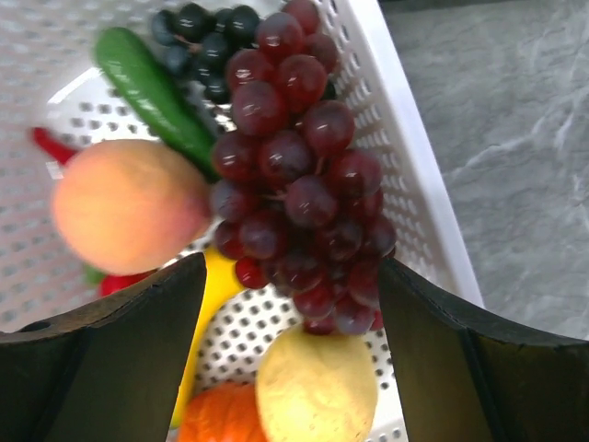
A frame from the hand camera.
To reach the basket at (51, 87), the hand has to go left.
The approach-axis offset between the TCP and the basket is 119 mm.
